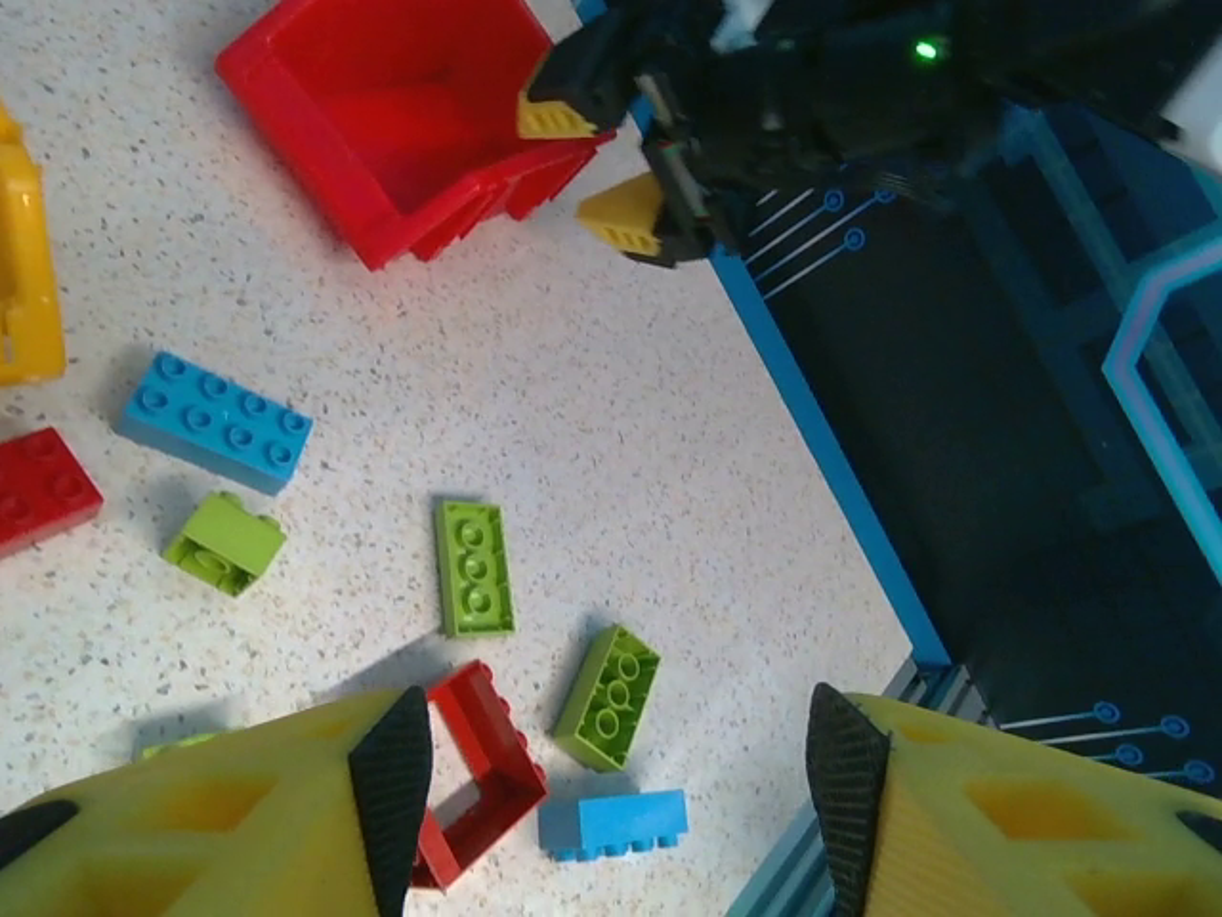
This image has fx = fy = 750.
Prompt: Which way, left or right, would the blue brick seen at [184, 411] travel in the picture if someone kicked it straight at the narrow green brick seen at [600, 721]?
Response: right

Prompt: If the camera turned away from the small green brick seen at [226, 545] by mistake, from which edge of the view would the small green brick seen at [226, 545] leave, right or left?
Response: left

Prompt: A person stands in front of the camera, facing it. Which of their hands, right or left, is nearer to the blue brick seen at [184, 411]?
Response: right

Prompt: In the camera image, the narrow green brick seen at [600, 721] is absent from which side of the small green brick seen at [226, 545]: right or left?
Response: left

